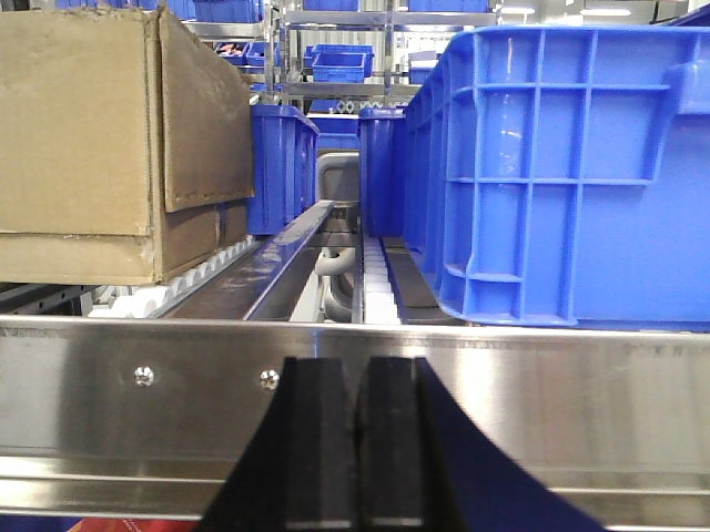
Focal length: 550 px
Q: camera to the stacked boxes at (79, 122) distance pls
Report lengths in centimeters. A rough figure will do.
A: The depth of the stacked boxes at (79, 122) is 40 centimeters.
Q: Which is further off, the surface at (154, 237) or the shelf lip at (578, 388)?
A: Between the shelf lip at (578, 388) and the surface at (154, 237), the one that lies farther from the camera is the surface at (154, 237).
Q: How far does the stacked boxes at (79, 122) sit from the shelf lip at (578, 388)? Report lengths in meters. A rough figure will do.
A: distance from the shelf lip at (578, 388) to the stacked boxes at (79, 122) is roughly 0.37 meters
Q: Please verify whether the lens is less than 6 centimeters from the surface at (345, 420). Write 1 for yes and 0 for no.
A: 0
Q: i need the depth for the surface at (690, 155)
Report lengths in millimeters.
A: In camera coordinates, the surface at (690, 155) has a depth of 304 millimeters.
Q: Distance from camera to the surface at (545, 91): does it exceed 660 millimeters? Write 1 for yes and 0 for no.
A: 0
